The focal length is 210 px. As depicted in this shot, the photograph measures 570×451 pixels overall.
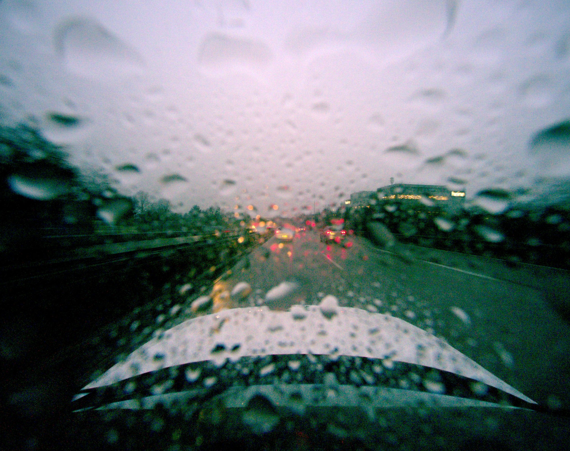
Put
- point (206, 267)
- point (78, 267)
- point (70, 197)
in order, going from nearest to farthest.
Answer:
point (78, 267), point (206, 267), point (70, 197)

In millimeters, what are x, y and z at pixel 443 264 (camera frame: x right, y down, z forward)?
(5777, 1491, 7992)

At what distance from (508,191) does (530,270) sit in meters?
38.9

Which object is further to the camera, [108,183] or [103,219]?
[108,183]

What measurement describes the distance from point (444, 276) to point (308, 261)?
4.67m

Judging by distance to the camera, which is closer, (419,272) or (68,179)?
(419,272)

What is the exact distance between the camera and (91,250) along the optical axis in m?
4.17

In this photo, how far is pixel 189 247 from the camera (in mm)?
8151

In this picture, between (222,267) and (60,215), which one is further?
(60,215)

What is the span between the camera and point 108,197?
25.5 meters

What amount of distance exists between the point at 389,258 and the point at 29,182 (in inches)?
954

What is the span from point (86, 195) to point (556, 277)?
37038mm

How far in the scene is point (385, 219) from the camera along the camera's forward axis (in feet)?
89.3

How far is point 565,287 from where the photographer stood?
16.9 feet

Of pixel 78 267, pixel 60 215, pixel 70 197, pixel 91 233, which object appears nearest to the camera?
pixel 78 267

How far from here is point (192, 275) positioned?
6270 millimetres

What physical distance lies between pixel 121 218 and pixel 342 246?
25.1m

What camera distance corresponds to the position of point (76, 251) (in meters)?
3.71

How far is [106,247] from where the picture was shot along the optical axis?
4321 mm

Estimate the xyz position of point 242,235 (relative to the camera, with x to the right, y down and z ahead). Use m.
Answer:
(-3.83, 0.92, 17.46)

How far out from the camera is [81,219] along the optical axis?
2010cm

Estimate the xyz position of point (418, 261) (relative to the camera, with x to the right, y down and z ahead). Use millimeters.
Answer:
(5352, 1526, 8838)

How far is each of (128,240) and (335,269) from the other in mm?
5963
